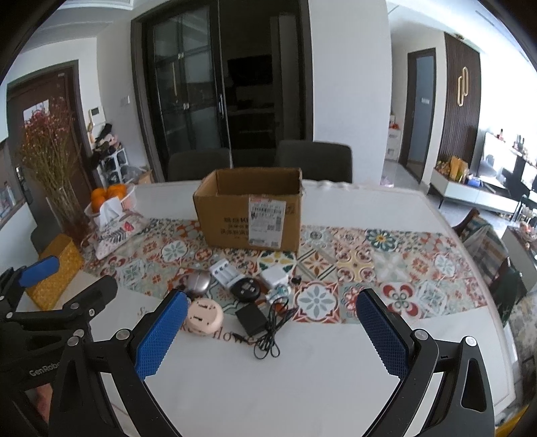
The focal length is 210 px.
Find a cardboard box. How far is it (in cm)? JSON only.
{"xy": [245, 208], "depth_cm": 42.7}
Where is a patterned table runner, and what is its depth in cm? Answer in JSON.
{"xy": [420, 273], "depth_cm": 40.2}
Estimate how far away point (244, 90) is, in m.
2.20
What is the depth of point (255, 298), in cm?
38.2
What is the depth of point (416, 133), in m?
2.73
